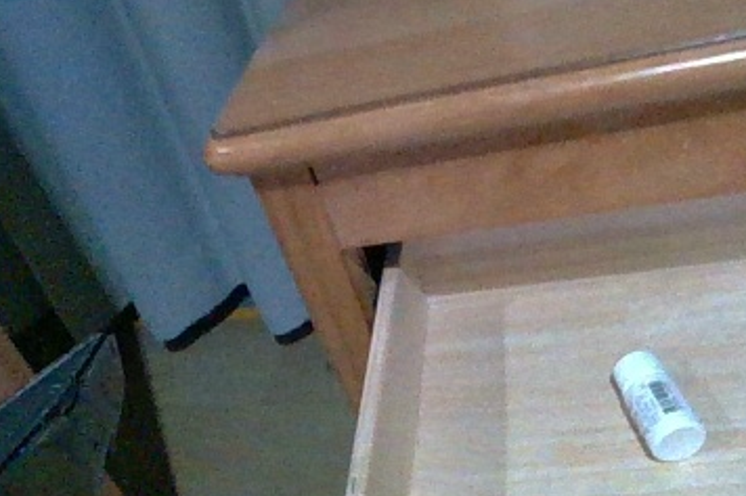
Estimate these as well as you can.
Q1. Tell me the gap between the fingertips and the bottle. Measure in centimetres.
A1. 37.7

